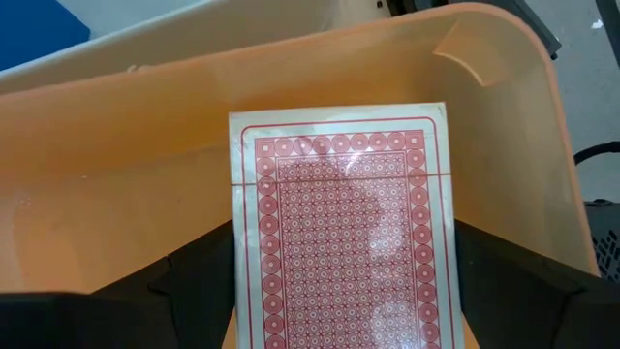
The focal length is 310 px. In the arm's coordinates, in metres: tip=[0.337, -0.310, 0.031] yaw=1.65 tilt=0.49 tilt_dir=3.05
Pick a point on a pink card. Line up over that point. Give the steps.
Pink card: at (347, 281)
Going straight down, the gripper lands at: (341, 230)
Offset right in the picture ≈ -0.002 m
Offset up in the picture ≈ -0.014 m
Picture right, in the arm's axes = (cos(yaw), sin(yaw)) = (cos(1.65), sin(1.65)) = (-0.079, 0.997)
Picture up, in the arm's axes = (-sin(yaw), cos(yaw)) = (-0.997, -0.079)
Move = offset right · picture right + offset up · picture up = -0.002 · (-0.079, 0.997) + (-0.014) · (-0.997, -0.079) = (0.014, -0.001) m
Goal = tip + move = (0.337, -0.310) + (0.014, -0.001) = (0.351, -0.311) m
Length of the move = √(0.014² + (-0.001)²) = 0.014 m
Lined up before the move (within 0.02 m)? 0.014 < 0.02, so yes
